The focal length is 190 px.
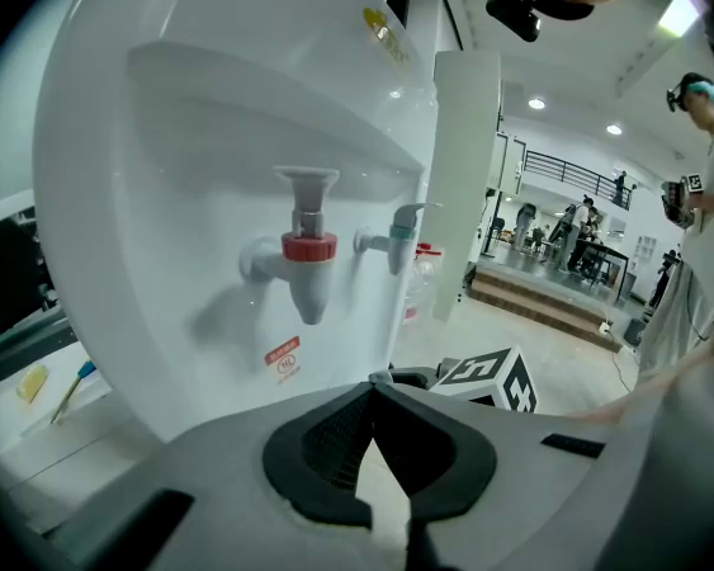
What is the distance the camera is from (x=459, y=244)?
108.2 centimetres

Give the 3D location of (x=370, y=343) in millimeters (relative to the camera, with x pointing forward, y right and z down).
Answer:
(280, 20, 87)

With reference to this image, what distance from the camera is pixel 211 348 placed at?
0.311 ft

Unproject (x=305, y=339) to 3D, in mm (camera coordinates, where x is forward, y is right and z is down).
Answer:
(165, -47, 48)

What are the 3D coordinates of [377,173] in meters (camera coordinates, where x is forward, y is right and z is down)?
(0.152, 0.017, -0.098)

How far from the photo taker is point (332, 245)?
3.21 inches

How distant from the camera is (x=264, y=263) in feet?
0.33

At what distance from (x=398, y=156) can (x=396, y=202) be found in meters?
0.07

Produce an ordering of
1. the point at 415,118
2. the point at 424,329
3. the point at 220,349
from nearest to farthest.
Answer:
the point at 220,349 < the point at 415,118 < the point at 424,329

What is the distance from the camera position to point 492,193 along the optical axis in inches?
49.79

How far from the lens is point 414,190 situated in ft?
0.67

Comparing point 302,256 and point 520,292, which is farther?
point 520,292

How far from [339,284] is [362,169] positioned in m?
0.10

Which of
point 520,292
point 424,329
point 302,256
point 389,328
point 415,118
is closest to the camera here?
point 302,256

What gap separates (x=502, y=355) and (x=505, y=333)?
1.59m

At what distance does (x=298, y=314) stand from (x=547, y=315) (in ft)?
7.82

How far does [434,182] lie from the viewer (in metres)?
1.05

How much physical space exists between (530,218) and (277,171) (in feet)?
20.48

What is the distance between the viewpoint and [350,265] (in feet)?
0.63

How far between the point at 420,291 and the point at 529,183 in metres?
7.57

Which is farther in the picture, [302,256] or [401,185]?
[401,185]

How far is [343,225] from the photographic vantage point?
0.16m
